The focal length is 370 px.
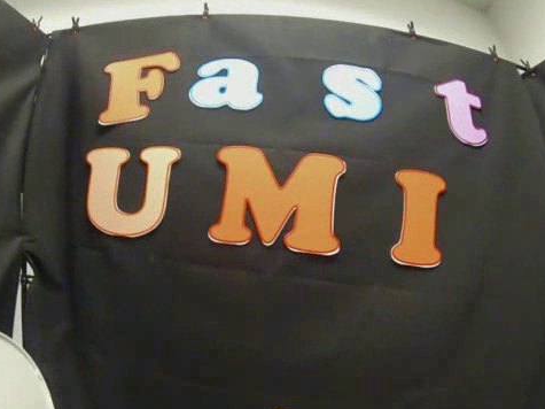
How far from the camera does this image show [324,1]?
122.3 cm

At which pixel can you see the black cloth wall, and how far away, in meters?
[242, 348], 1.016 meters

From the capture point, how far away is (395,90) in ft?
3.605

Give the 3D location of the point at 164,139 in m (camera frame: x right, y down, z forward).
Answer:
(-0.341, -0.251, 1.164)

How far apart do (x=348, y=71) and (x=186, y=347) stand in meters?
1.136

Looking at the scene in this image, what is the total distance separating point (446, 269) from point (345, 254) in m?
0.318

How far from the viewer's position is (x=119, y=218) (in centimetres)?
114.2

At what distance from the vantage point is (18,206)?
116.1 centimetres

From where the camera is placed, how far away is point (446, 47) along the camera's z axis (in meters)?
1.104

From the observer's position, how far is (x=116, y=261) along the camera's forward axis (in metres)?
1.121

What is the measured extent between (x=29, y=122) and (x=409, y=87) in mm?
1370

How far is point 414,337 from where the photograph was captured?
96.3 cm

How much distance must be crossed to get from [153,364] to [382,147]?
1.068 meters

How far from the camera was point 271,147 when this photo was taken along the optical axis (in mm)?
1111

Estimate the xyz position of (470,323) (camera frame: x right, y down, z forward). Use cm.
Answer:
(62.8, 36.4, 94.8)
